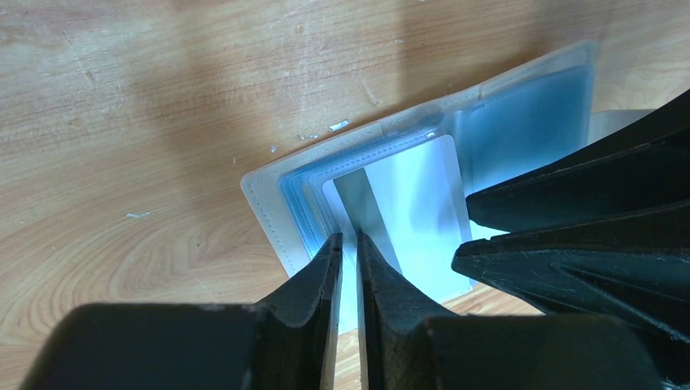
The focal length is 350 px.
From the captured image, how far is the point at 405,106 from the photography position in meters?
0.143

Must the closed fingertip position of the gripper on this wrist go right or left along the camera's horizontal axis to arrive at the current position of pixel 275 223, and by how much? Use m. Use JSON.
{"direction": "left", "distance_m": 0.030}

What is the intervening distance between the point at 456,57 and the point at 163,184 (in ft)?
0.397

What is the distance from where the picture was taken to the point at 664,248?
0.291 feet

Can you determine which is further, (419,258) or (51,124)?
(419,258)

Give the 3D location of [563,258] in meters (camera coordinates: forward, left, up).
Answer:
(0.111, -0.067, -0.019)

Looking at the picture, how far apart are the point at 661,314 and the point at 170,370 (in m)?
0.130

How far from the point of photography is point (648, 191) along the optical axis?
11.8 cm

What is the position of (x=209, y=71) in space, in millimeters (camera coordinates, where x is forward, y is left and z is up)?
(109, 44, 40)

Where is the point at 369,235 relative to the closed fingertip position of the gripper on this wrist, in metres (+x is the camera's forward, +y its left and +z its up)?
(0.003, -0.009, 0.001)

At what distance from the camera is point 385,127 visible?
0.468 feet

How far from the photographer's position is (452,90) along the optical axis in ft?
0.487

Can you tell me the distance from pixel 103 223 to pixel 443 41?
0.460ft

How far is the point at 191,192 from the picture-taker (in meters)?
0.126

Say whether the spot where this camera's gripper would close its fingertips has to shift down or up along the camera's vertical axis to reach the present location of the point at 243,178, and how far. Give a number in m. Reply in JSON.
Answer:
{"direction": "up", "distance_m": 0.025}

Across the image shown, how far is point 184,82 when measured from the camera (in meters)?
0.108

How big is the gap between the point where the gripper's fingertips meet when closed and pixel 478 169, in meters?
0.069

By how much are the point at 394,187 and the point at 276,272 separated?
6.5cm

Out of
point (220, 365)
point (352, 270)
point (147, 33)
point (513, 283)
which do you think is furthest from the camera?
point (352, 270)

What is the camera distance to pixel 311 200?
0.141m

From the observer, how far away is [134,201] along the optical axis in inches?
4.70

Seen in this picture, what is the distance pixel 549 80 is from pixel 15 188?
202 mm

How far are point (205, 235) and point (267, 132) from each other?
0.047 m

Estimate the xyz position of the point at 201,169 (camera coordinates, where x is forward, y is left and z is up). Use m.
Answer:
(0.123, 0.053, 0.010)

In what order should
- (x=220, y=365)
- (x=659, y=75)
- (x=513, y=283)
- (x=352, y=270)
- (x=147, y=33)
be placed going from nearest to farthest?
1. (x=220, y=365)
2. (x=147, y=33)
3. (x=513, y=283)
4. (x=352, y=270)
5. (x=659, y=75)

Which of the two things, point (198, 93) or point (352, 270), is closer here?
point (198, 93)

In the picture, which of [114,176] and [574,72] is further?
[574,72]
